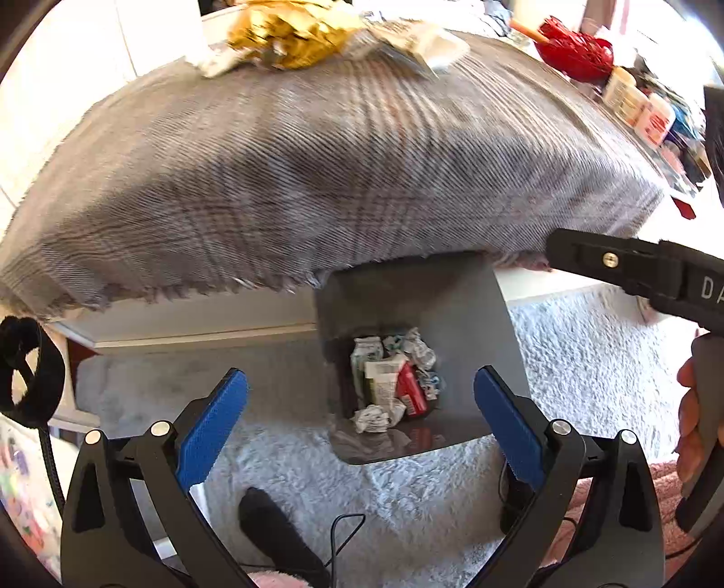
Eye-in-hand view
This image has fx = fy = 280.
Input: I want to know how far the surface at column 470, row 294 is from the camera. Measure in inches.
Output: About 11 inches from the camera.
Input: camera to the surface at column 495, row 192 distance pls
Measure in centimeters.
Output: Depth: 19 centimeters.
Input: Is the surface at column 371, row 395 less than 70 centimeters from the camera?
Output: yes
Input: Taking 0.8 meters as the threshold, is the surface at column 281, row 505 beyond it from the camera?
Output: no
